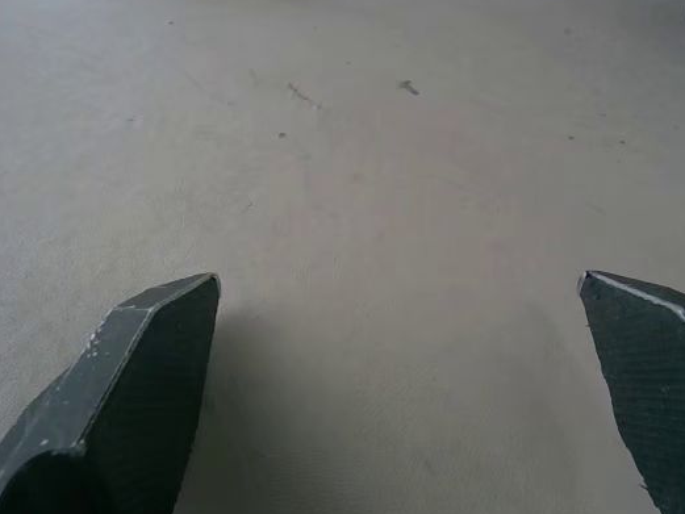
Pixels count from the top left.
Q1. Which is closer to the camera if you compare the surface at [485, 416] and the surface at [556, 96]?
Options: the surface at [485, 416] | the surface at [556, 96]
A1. the surface at [485, 416]

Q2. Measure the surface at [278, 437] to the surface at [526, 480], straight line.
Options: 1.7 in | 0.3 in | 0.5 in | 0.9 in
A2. 1.7 in

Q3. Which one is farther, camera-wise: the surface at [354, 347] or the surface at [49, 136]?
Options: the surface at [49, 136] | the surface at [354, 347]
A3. the surface at [49, 136]

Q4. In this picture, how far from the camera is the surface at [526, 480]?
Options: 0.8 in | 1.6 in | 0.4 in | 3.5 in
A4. 3.5 in

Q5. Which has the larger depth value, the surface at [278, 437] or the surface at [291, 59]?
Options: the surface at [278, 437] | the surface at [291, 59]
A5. the surface at [291, 59]

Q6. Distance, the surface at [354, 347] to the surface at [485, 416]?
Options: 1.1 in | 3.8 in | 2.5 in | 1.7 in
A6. 1.1 in

